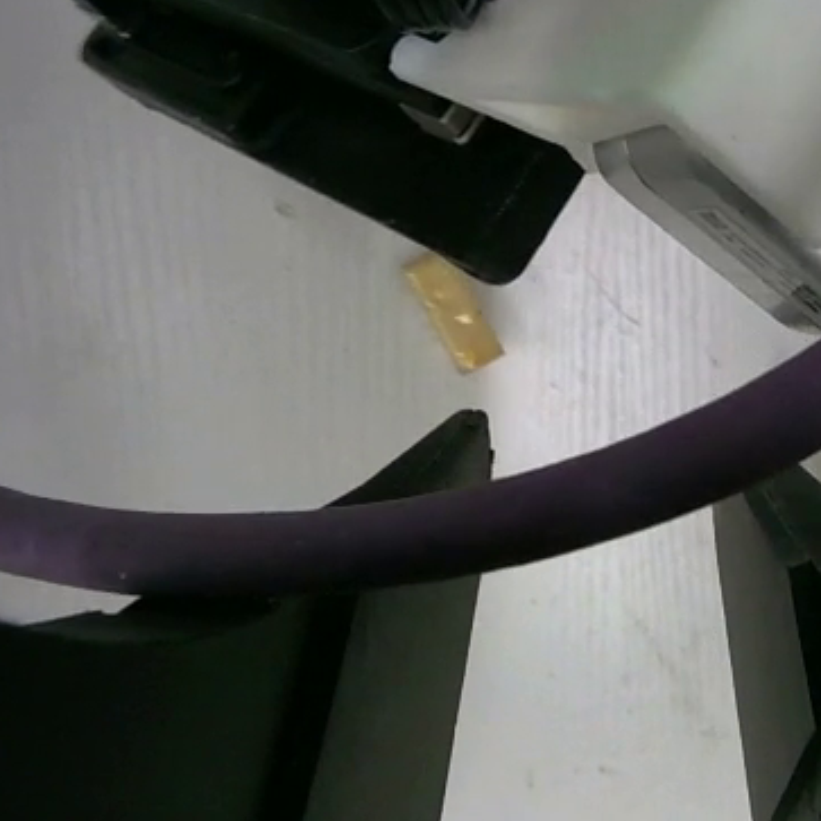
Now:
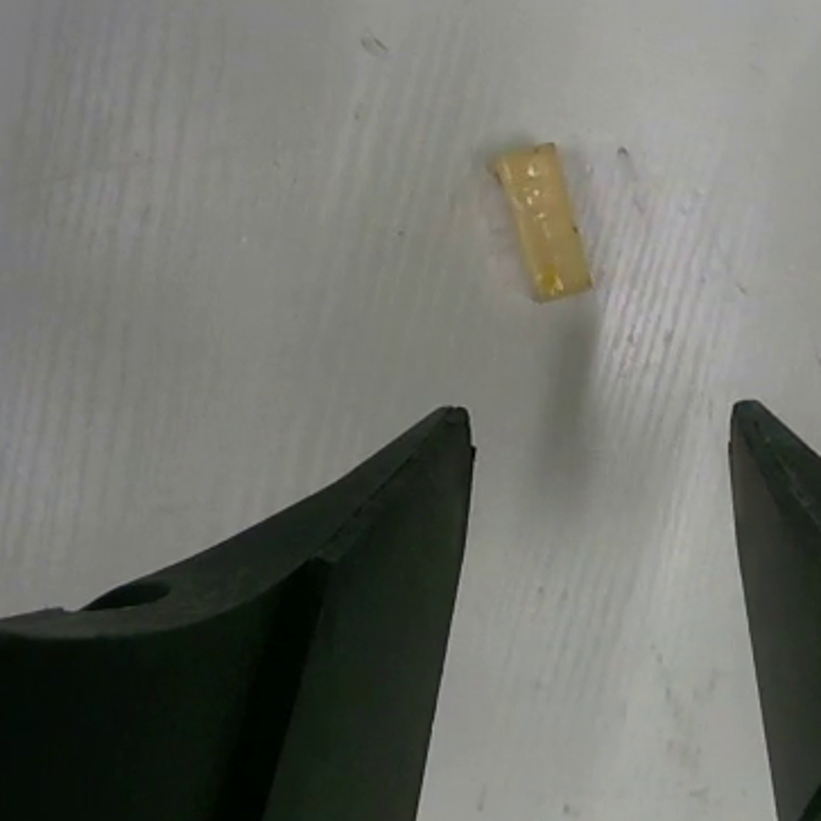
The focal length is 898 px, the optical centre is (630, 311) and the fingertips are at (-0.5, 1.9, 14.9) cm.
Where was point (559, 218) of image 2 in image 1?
[466, 306]
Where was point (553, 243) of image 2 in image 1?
[465, 326]
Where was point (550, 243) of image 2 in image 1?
[463, 326]
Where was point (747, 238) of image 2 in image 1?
[626, 279]
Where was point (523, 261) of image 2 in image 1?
[446, 345]
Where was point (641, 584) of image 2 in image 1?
[615, 574]
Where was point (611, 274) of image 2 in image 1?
[522, 339]
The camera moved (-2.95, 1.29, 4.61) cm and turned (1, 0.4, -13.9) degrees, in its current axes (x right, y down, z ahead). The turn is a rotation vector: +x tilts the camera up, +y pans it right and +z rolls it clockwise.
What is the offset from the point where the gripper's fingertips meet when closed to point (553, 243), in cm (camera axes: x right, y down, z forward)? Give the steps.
Same point in image 1: (465, 326)
Lens distortion: small
Without the rotation = (465, 326) rotated by (-1, -0.4, 13.9) degrees = (458, 301)
Shift in x = 458 - 553 = -95 px
Pixels from centre = 458 - 630 = -172 px
Depth = (focal length * move right - pixels from centre * move ahead) / shift = (898 * (-2.95) - (-172) * 4.61) / (-95) = (-2649.1 - (-792.92)) / (-95) = -1856.18 / (-95) = 19.5 cm
Right of the camera = (x - centre x) * depth / focal length = (553 - 630) * 19.5 / 898 = -1.7 cm
Down from the camera = (y - centre y) * depth / focal length = (243 - 311) * 19.5 / 898 = -1.5 cm
Offset = (right, down, depth) - fingertips = (-1.7, -1.5, 19.5) - (-0.5, 1.9, 14.9) = (-1.2, -3.4, 4.6) cm
Is that point where the fingertips would close? no
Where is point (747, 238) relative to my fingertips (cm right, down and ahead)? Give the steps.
Same point in image 1: (626, 279)
Lens distortion: small
Without the rotation = (626, 279) rotated by (-1, -0.4, 13.9) degrees = (626, 294)
Shift in x = 626 - 747 = -121 px
Pixels from centre = 626 - 630 = -4 px
Depth = (focal length * move right - pixels from centre * move ahead) / shift = (898 * (-2.95) - (-4) * 4.61) / (-121) = (-2649.1 - (-18.44)) / (-121) = -2630.66 / (-121) = 21.7 cm
Right of the camera = (x - centre x) * depth / focal length = (747 - 630) * 21.7 / 898 = 2.8 cm
Down from the camera = (y - centre y) * depth / focal length = (238 - 311) * 21.7 / 898 = -1.8 cm
Offset = (right, down, depth) - fingertips = (2.8, -1.8, 21.7) - (-0.5, 1.9, 14.9) = (3.3, -3.7, 6.8) cm
Is that point where the fingertips would close? no
